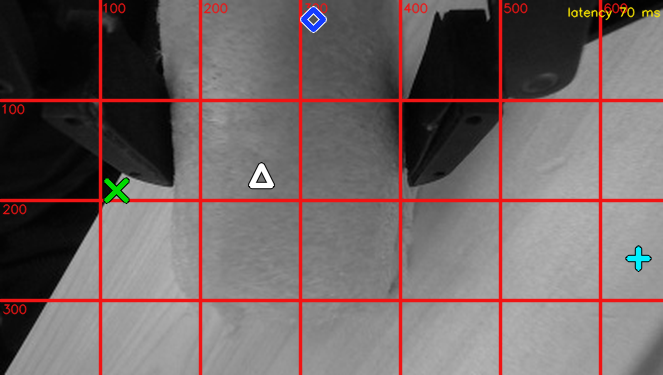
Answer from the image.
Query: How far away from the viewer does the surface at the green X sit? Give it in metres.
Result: 0.166
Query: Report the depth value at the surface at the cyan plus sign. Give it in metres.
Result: 0.099
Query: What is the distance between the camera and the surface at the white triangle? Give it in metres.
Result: 0.081
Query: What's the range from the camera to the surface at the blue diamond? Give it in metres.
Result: 0.080
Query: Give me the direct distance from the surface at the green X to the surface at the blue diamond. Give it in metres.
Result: 0.134
